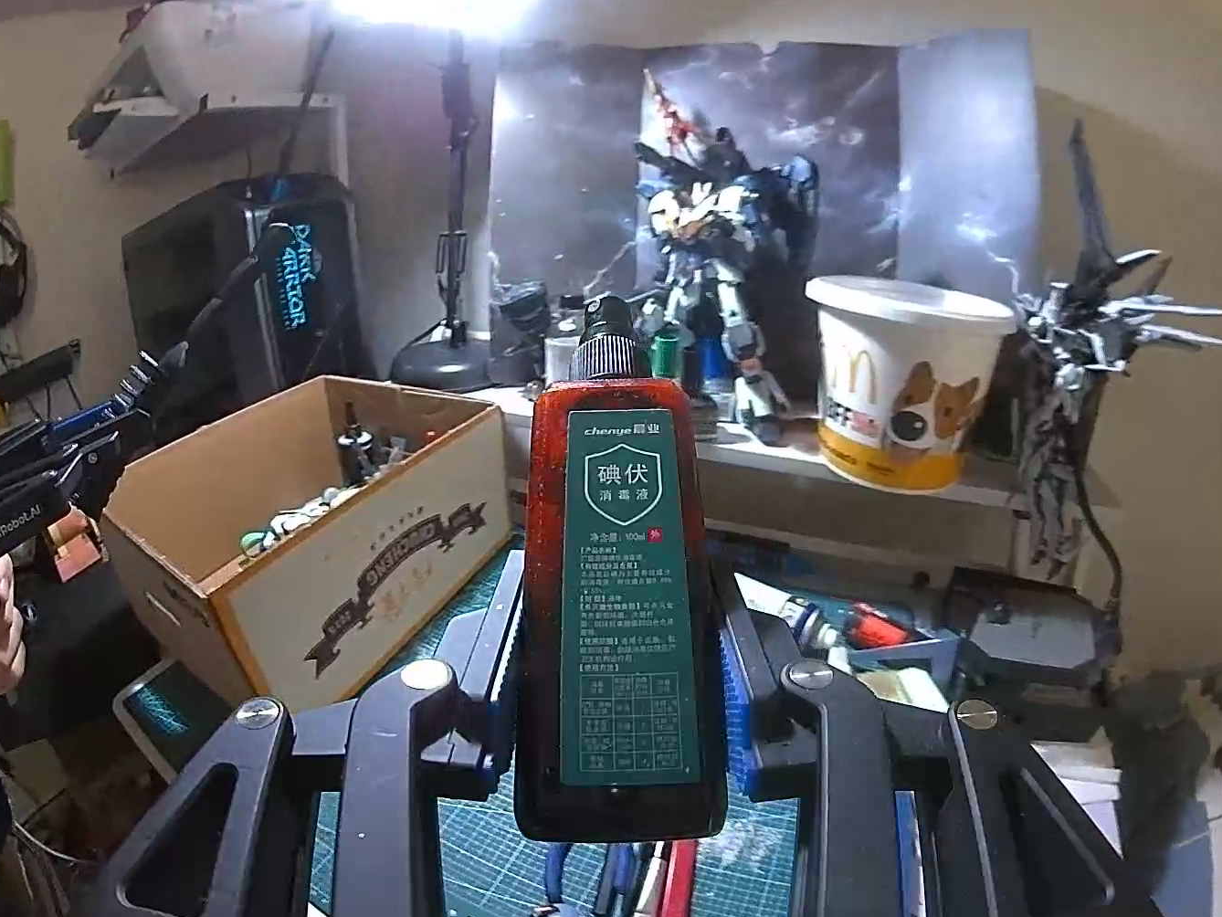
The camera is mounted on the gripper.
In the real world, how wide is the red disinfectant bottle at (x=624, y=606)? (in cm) 3.4 cm.
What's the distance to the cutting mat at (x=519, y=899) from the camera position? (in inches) 9.3 in.
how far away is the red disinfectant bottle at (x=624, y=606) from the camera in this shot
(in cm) 9.3 cm.
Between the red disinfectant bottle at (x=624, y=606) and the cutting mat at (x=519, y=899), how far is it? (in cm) 28.6 cm.
